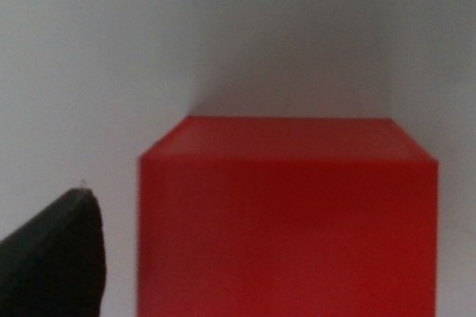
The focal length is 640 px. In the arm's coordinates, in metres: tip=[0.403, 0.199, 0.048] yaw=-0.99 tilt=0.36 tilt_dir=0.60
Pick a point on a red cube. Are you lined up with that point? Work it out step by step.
Red cube: at (287, 236)
Spot straight below the gripper: (291, 249)
Gap right in the image ≈ 0.000 m
Gap up in the image ≈ 0.005 m
Image right, in the arm's axes = (cos(yaw), sin(yaw)) = (cos(-0.99), sin(-0.99)) = (0.549, -0.836)
Image up, in the arm's axes = (-sin(yaw), cos(yaw)) = (0.836, 0.549)
Move = gap right × image right + gap up × image up = 0.000 × (0.549, -0.836) + 0.005 × (0.836, 0.549) = (0.004, 0.003) m
New position = tip + move = (0.403, 0.199) + (0.004, 0.003) = (0.407, 0.202) m
Length of the move = √(0.004² + 0.003²) = 0.005 m
Lined up (within 0.02 m)? 0.005 < 0.02, so yes
